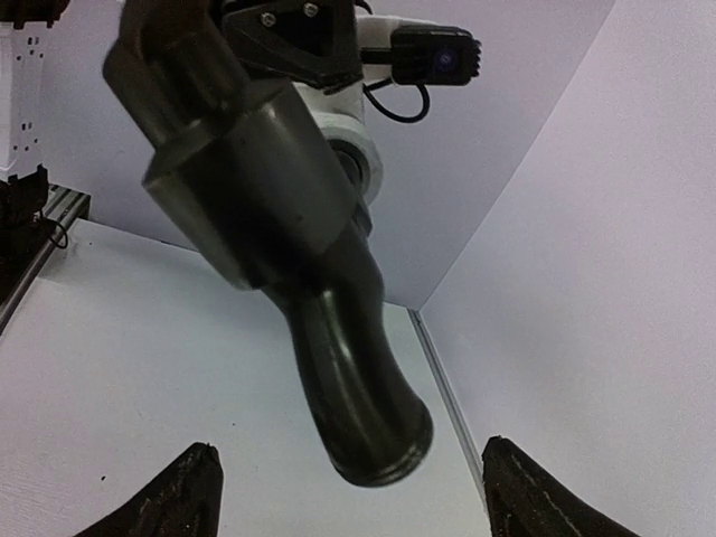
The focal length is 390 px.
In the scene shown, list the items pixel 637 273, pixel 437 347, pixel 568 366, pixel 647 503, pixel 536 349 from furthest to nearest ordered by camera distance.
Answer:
pixel 437 347, pixel 536 349, pixel 568 366, pixel 637 273, pixel 647 503

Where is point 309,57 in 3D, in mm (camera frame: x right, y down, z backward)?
(-16, -82, -134)

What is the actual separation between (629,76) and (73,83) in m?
0.931

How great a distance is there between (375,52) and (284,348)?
18.81 inches

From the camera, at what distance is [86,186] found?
578mm

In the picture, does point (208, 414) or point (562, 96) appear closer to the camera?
point (208, 414)

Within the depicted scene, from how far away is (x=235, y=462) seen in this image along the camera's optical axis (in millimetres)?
400

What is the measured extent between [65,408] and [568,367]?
66.9 centimetres

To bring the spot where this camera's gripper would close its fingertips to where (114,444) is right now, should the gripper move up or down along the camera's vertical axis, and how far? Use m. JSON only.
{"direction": "down", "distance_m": 0.143}

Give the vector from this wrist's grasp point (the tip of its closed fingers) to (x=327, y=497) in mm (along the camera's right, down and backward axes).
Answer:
(-30, 227, -320)

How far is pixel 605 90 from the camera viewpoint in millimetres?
526

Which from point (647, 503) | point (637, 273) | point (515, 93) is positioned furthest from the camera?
point (515, 93)

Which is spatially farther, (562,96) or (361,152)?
(562,96)

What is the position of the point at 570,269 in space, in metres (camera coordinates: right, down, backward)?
(0.349, 0.000, -0.544)

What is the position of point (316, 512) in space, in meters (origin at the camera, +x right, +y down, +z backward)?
(-0.040, 0.287, -0.391)

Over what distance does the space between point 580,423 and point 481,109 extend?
0.543m

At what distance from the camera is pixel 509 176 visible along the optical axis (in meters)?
0.716

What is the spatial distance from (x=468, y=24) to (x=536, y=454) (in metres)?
0.697

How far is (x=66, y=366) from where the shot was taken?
377 millimetres

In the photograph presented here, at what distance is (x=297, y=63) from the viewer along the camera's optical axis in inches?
5.25

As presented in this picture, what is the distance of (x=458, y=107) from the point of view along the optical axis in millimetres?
619

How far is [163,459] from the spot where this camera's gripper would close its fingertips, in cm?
37.3

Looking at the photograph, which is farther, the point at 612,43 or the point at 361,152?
the point at 612,43

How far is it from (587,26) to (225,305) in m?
0.846

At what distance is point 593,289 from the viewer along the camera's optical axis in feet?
1.625

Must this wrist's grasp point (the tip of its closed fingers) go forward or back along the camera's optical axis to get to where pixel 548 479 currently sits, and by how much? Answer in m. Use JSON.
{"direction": "back", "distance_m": 0.026}

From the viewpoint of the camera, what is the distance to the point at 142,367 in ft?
1.435
